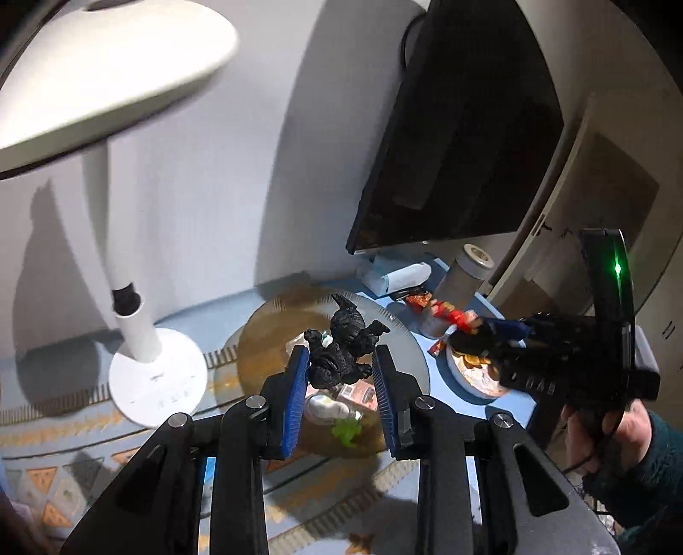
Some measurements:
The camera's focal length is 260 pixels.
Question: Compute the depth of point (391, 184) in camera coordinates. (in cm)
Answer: approx. 32.1 cm

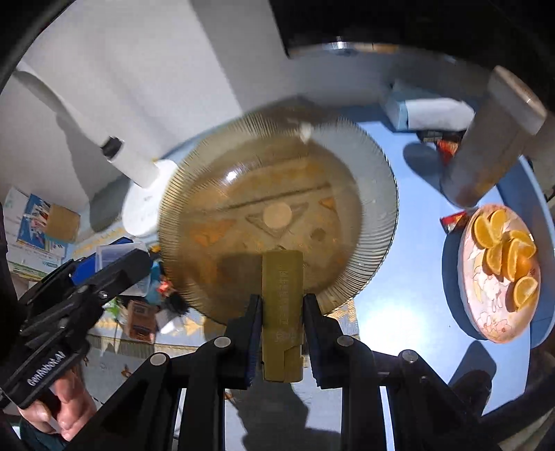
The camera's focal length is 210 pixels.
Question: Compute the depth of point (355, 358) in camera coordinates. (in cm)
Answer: approx. 6.7 cm

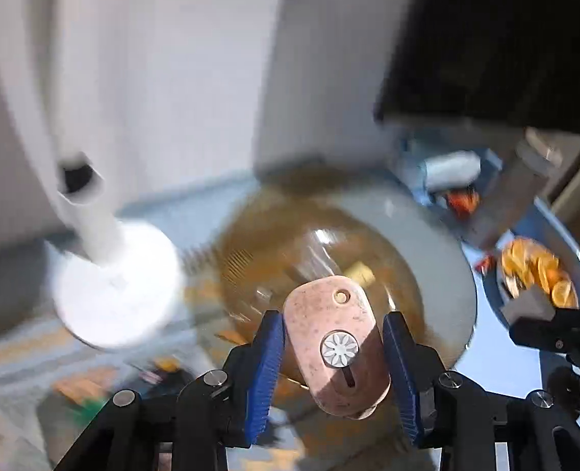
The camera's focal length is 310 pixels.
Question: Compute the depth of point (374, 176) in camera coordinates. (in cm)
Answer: approx. 50.8 cm

